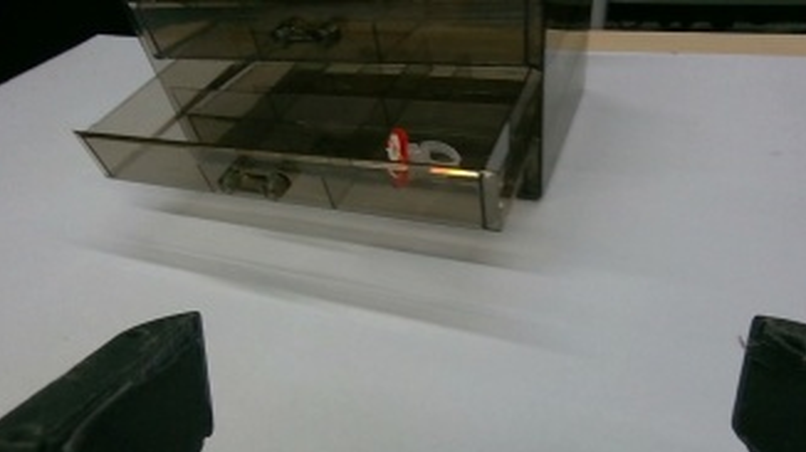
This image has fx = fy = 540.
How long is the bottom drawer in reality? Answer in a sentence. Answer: Judging from the image, the bottom drawer is about 23.3 centimetres long.
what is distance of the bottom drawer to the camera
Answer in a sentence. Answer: The z-distance from the camera to the bottom drawer is 31.2 centimetres.
